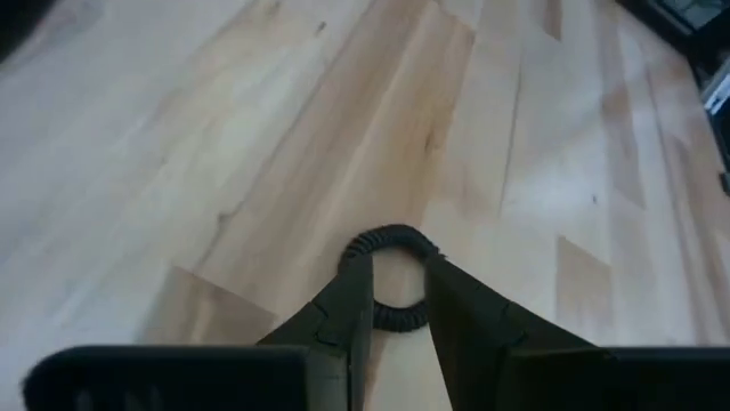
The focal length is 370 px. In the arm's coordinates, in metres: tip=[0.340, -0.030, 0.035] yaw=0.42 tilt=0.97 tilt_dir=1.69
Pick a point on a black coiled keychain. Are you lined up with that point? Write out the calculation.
Black coiled keychain: pixel (396, 235)
Where the gripper would land if lowered straight down: (347, 314)
Gap right in the picture: about 0.019 m
Gap up in the picture: about 0.034 m
Picture right, in the arm's axes = (cos(yaw), sin(yaw)) = (cos(0.42), sin(0.42)) = (0.913, 0.408)
Picture up, in the arm's axes = (-sin(yaw), cos(yaw)) = (-0.408, 0.913)
Move = gap right * picture right + gap up * picture up = 0.019 * (0.913, 0.408) + 0.034 * (-0.408, 0.913) = (0.003, 0.039) m
Target = tip + move = (0.340, -0.030) + (0.003, 0.039) = (0.343, 0.009) m
Distance to move = sqrt(0.003^2 + 0.039^2) = 0.039 m
Lined up (within 0.02 m)? 0.039 >= 0.02, so no
